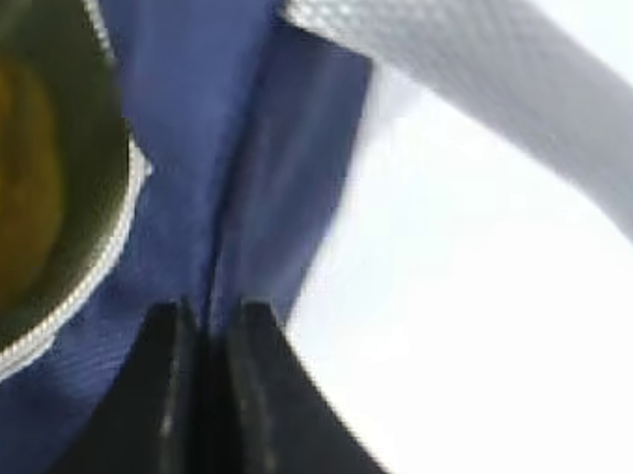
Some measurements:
Prompt: hey which is further back, pixel (366, 437) or pixel (247, 357)
Response: pixel (366, 437)

Prompt: How far is pixel (413, 125) from where the picture was taken (cm)? Number only.
Response: 30.6

Prompt: the depth at pixel (549, 377) (cm)? Number only.
Response: 29.5

Prompt: Distance, pixel (460, 161) to pixel (366, 437) (cm)? Number only.
Response: 9.4

